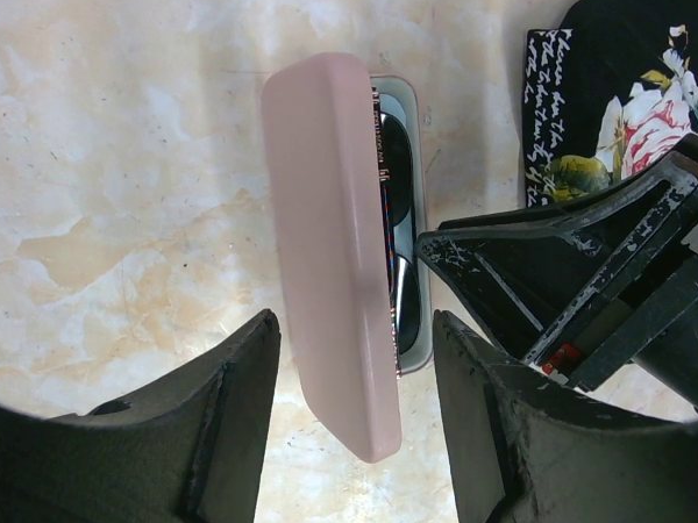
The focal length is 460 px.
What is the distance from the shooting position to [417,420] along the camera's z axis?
0.29 meters

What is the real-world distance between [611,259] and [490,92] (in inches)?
5.66

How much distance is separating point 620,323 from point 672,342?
0.74 inches

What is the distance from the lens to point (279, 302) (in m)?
0.24

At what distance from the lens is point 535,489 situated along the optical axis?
64mm

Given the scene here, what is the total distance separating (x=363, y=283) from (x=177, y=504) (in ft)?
0.34

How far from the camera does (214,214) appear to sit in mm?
222

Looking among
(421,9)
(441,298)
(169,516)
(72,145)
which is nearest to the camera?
(169,516)

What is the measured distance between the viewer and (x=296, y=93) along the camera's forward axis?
173 mm

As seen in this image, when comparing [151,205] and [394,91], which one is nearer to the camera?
[151,205]

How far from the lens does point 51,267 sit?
202 millimetres

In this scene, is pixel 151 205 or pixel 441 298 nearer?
pixel 151 205

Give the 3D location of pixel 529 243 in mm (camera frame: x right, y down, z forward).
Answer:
(73, -7, 183)

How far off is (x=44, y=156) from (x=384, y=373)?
16.9cm

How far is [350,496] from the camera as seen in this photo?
283 millimetres

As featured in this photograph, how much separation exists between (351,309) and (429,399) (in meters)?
0.15

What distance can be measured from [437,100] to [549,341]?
0.472ft

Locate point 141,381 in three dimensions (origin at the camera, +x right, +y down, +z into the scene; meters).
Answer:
(-0.103, 0.060, 0.225)

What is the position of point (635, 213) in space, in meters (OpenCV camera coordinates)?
(0.096, -0.016, 0.151)

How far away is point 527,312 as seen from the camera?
0.19m

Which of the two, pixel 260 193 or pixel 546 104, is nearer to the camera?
pixel 260 193

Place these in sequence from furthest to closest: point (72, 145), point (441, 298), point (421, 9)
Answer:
1. point (441, 298)
2. point (421, 9)
3. point (72, 145)

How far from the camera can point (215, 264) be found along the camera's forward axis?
22.6 cm
